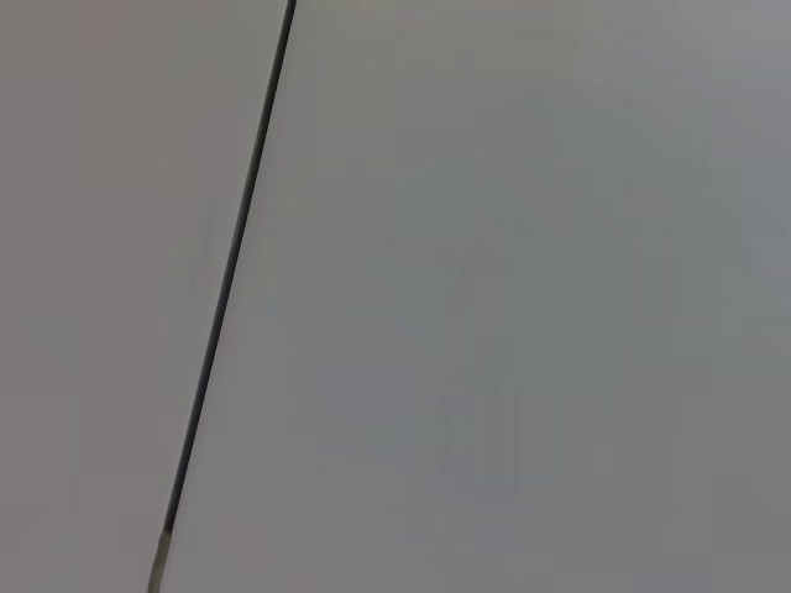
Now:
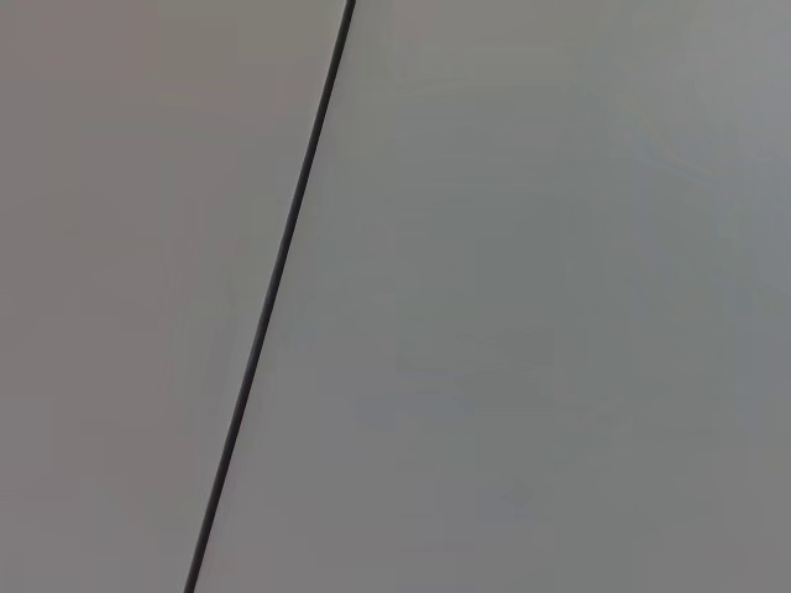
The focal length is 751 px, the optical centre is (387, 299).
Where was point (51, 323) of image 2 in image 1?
[42, 193]
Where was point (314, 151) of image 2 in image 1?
[291, 21]
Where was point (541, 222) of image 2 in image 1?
[515, 90]
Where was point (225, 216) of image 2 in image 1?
[206, 88]
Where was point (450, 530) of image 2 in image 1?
[429, 378]
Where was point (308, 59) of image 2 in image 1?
out of view
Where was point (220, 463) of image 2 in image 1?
[213, 323]
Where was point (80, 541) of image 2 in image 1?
[84, 396]
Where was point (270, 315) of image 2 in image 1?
[254, 184]
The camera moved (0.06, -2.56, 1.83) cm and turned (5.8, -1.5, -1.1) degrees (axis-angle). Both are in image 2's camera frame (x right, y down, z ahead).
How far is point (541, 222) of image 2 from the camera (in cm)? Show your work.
In image 1: (515, 90)
Lens distortion: small
Corrected for the turn = (515, 90) rotated by (-5.8, 1.5, 1.1) degrees = (535, 172)
Shift in y = 172 - 222 = -50 px
Pixels from centre = 172 - 299 = -127 px
Depth = (focal length · move down - pixels from centre · move ahead) / shift = (751 · (-2.56) - (-127) · 1.83) / (-50) = (-1922.56 - (-232.41)) / (-50) = -1690.15 / (-50) = 33.8 cm
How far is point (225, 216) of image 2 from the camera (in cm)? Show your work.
In image 1: (206, 88)
Lens distortion: small
Corrected for the turn = (206, 88) rotated by (-5.8, 1.5, 1.1) degrees = (234, 166)
Shift in y = 166 - 216 = -50 px
Pixels from centre = 166 - 299 = -133 px
Depth = (focal length · move down - pixels from centre · move ahead) / shift = (751 · (-2.56) - (-133) · 1.83) / (-50) = (-1922.56 - (-243.39)) / (-50) = -1679.17 / (-50) = 33.6 cm
